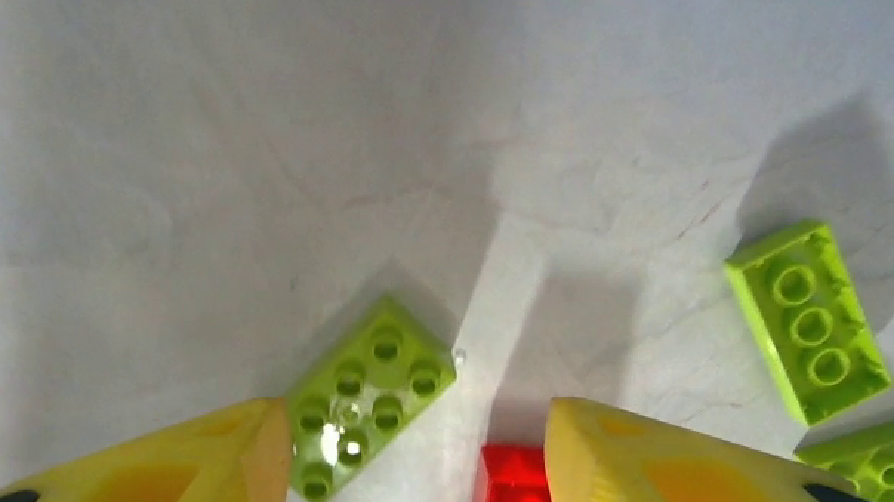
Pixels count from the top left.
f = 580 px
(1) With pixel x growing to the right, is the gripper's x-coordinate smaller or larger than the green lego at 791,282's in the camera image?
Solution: smaller
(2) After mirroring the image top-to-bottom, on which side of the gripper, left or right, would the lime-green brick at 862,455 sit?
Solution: right
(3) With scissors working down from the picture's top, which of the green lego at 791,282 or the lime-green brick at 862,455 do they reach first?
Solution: the green lego
